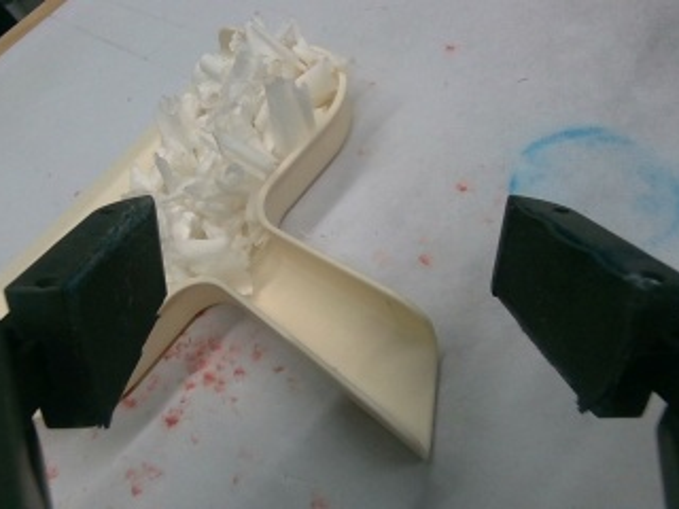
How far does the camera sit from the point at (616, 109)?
approx. 15.5 cm
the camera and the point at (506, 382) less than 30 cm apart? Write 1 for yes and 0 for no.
1
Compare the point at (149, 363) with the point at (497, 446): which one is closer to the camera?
the point at (497, 446)
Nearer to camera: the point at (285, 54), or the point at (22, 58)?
the point at (285, 54)
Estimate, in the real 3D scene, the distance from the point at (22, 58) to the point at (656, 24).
approx. 37.0 cm
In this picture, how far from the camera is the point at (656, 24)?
approx. 16.8 cm
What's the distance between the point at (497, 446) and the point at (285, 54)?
approx. 14.9 cm
